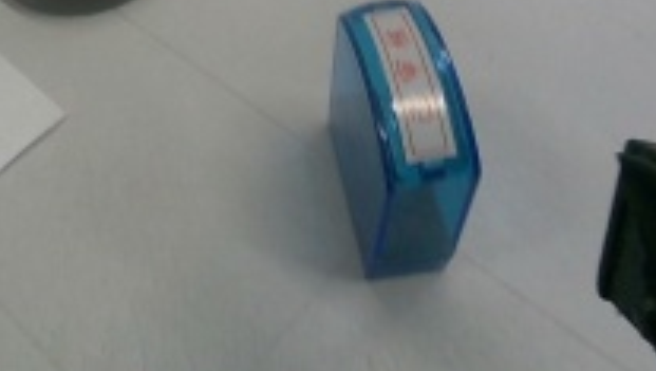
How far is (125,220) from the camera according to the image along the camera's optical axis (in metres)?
0.191

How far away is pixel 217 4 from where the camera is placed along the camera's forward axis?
0.744 feet

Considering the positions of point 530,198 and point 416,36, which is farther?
point 530,198

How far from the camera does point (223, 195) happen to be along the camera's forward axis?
196 mm

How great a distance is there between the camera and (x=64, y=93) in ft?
0.684

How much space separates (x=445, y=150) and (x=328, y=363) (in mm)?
66

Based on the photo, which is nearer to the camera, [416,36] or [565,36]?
[416,36]

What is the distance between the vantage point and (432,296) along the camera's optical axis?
0.613ft

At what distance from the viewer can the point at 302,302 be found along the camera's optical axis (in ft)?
0.604

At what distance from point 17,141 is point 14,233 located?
0.101 feet

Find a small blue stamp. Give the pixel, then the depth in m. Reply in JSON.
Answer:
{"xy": [404, 134], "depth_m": 0.144}

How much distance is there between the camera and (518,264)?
193 millimetres

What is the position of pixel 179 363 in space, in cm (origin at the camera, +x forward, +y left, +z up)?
(17.5, 3.8, -4.5)

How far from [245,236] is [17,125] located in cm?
8.1

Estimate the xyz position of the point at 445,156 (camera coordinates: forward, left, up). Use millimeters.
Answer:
(144, -23, 6)

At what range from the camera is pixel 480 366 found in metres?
0.180

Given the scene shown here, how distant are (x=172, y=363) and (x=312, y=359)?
0.115 feet

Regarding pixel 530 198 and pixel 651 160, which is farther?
pixel 530 198
